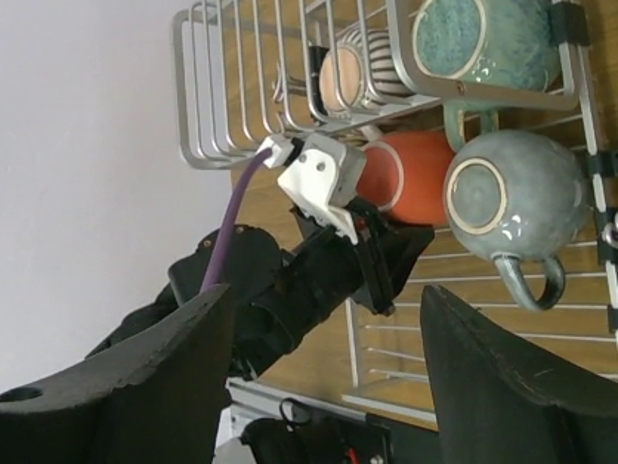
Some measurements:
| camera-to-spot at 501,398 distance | 8 centimetres |
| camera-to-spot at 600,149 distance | 39 centimetres |
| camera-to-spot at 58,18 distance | 90 centimetres |
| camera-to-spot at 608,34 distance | 43 centimetres |
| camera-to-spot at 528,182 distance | 38 centimetres |
